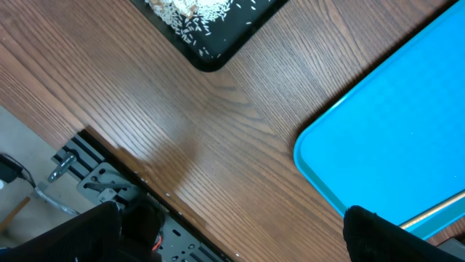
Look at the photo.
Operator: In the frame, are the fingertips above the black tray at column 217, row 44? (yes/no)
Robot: No.
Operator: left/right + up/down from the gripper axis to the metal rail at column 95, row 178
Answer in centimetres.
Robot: left 19.8, then down 13.5
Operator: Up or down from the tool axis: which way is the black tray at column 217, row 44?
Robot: up
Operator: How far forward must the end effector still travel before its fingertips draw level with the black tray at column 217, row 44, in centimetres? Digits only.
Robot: 25.5
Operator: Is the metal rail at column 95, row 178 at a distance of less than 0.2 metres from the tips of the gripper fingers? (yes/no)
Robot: No.
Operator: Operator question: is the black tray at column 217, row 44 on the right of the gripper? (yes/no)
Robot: No.
